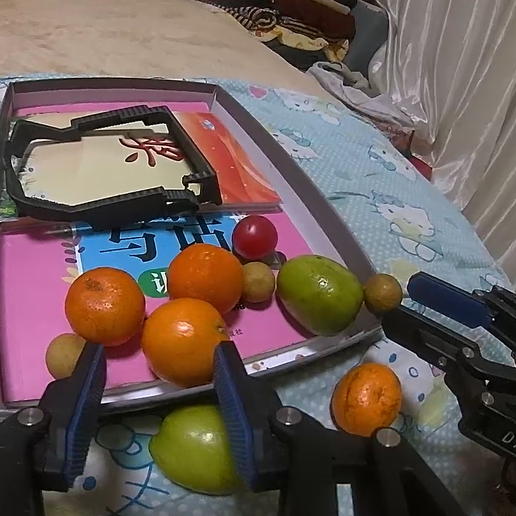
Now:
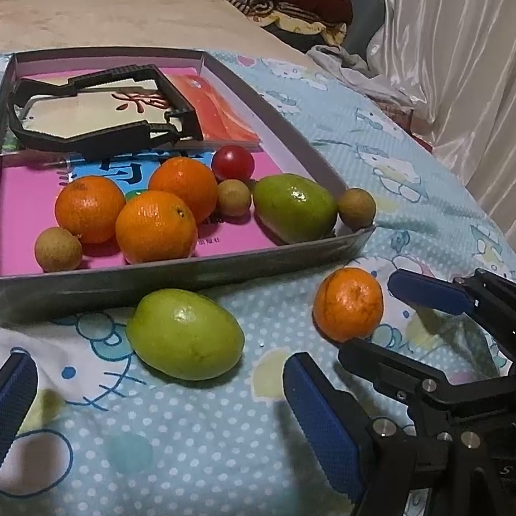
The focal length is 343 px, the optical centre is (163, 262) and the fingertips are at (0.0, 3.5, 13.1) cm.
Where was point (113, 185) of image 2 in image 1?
[130, 280]
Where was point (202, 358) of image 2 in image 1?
[228, 481]
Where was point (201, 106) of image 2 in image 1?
[216, 156]
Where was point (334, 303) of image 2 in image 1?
[355, 406]
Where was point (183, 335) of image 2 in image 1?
[211, 464]
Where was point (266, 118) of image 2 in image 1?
[286, 173]
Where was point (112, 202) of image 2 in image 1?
[131, 306]
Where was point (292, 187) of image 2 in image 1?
[321, 277]
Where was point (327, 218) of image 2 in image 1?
[354, 309]
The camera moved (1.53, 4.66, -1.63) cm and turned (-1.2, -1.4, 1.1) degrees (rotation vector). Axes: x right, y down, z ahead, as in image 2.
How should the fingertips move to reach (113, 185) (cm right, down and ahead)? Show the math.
Same point in image 1: (130, 280)
Lens distortion: small
Corrected for the turn = (130, 280) rotated by (1.2, 1.4, -1.1) degrees = (139, 273)
Parallax in y = 273 - 185 = 88 px
Pixels from centre = 273 - 262 = 11 px
Depth = (focal length · move down - pixels from centre · move ahead) / parallax = (343 · 4.66 - 11 · (-1.63)) / 88 = (1598.38 - (-17.93)) / 88 = 1616.31 / 88 = 18.4 cm
Right of the camera = (x - centre x) · depth / focal length = (113 - 163) · 18.4 / 343 = -2.7 cm
Down from the camera = (y - centre y) · depth / focal length = (185 - 262) · 18.4 / 343 = -4.1 cm
From the fingertips = (right, down, depth) - fingertips = (-2.7, -4.1, 18.4) - (0.0, 3.5, 13.1) = (-2.7, -7.6, 5.3) cm
If I closed now, would that point be between the fingertips? no
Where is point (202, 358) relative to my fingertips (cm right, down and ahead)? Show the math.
Same point in image 1: (228, 481)
Lens distortion: too large to triangulate
Depth ≈ 13.2 cm
Right of the camera = (x - centre x) · depth / focal length = (202 - 163) · 13.2 / 343 = 1.5 cm
Down from the camera = (y - centre y) · depth / focal length = (358 - 262) · 13.2 / 343 = 3.7 cm
From the fingertips = (right, down, depth) - fingertips = (1.5, 3.7, 13.2) - (0.0, 3.5, 13.1) = (1.5, 0.2, 0.1) cm
If I closed now, would that point be between the fingertips? yes
